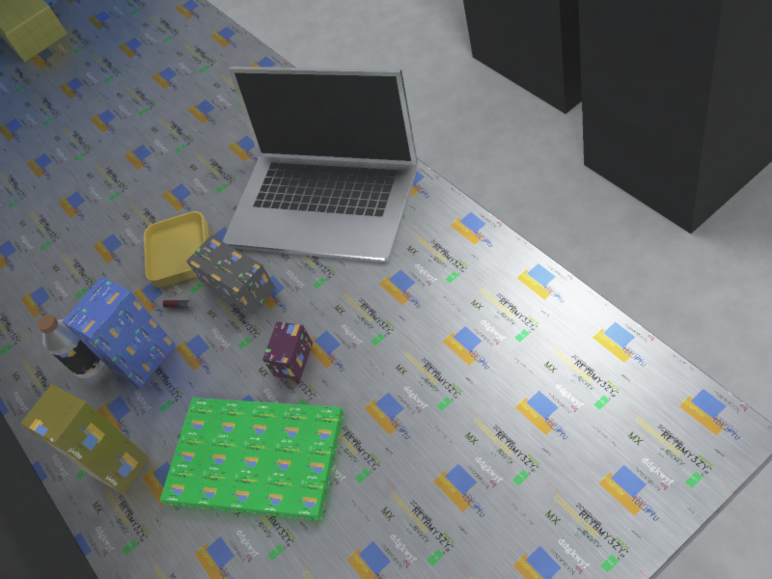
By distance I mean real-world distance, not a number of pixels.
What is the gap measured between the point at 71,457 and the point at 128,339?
0.724 ft

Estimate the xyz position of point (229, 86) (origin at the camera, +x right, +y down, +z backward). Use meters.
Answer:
(-0.343, -0.444, -1.847)

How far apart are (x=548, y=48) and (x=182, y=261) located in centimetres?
138.5

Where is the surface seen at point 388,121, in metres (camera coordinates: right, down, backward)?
(0.004, -0.305, -1.528)

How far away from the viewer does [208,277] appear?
1476mm

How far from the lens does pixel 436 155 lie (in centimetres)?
265.0

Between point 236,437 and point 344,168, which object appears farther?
point 344,168

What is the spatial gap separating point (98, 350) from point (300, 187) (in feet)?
1.603

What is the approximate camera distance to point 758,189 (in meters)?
2.325

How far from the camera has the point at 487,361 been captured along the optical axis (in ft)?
4.396

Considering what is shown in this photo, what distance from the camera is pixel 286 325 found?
1.387 m

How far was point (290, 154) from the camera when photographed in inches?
65.40

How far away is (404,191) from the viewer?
155.6 cm

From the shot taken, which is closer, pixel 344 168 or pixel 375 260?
pixel 375 260

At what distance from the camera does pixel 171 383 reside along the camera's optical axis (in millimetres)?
1447

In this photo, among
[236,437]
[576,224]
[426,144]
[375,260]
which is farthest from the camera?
[426,144]

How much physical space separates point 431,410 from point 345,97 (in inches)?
23.14
